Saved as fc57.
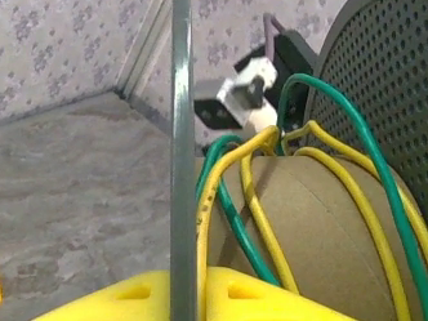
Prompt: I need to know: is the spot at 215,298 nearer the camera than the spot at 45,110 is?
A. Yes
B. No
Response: A. Yes

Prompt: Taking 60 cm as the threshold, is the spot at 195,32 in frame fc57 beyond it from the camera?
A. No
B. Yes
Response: B. Yes

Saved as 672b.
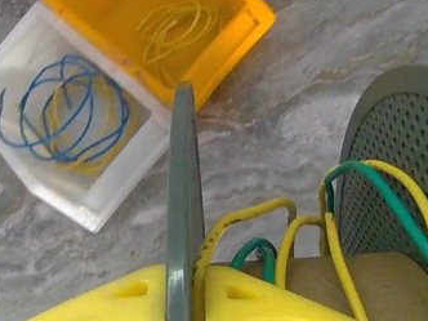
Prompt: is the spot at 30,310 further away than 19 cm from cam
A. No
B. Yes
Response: B. Yes

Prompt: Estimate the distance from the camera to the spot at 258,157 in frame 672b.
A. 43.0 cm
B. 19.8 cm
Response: A. 43.0 cm

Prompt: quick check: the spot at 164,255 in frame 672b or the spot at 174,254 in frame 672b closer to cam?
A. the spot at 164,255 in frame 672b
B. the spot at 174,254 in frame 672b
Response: B. the spot at 174,254 in frame 672b

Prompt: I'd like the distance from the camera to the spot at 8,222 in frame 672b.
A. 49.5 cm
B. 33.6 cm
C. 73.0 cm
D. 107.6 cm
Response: A. 49.5 cm

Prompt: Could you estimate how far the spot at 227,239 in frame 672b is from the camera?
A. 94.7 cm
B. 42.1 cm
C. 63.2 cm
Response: B. 42.1 cm

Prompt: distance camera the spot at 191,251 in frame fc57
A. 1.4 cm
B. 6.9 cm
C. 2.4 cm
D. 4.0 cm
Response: B. 6.9 cm

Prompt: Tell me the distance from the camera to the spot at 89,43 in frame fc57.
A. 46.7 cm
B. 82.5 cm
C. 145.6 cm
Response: B. 82.5 cm

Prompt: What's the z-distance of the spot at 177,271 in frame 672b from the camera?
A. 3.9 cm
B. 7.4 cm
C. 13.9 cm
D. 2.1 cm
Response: B. 7.4 cm

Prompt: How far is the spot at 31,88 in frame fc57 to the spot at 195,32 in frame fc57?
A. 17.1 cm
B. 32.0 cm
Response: B. 32.0 cm

